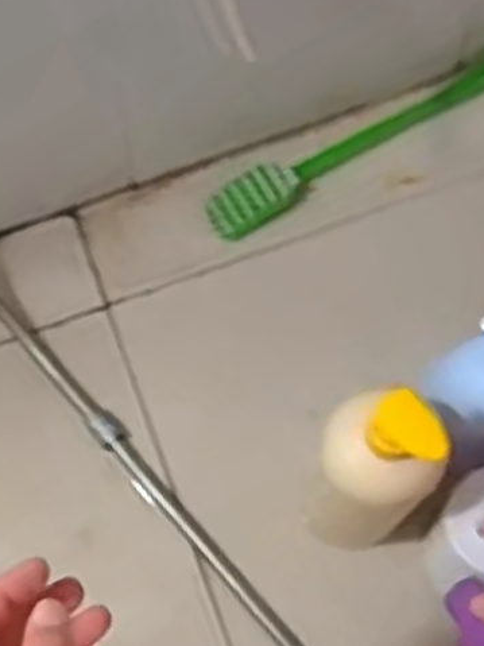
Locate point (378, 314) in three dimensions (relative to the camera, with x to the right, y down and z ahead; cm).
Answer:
(11.9, -0.6, 95.3)

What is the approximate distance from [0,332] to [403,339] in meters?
0.351

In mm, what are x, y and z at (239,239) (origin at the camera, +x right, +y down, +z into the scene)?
(-3, -73, 964)

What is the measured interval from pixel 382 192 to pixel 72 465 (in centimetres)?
36.9

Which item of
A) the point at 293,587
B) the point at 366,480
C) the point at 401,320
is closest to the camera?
the point at 366,480

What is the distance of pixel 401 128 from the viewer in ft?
3.355

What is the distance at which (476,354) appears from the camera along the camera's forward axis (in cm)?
79.0

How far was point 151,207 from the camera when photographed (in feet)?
3.233

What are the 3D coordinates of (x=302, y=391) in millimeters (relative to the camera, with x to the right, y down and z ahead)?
(53, 60, 933)

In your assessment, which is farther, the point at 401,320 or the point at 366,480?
the point at 401,320

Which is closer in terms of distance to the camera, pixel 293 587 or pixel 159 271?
pixel 293 587

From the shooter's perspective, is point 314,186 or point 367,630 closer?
point 367,630

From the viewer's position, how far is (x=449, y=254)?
3.179ft

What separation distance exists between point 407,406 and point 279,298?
1.120 feet

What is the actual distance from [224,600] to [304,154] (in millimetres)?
420

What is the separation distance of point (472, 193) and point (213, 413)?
30.9cm

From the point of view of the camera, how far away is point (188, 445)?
911 millimetres

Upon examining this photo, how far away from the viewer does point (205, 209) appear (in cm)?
96.2

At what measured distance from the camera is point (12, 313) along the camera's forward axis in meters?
0.941

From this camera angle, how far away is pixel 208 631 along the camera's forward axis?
0.857m

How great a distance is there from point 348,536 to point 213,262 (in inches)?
10.65

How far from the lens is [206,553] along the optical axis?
34.35 inches

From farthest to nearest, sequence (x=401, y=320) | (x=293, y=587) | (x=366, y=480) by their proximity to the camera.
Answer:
1. (x=401, y=320)
2. (x=293, y=587)
3. (x=366, y=480)
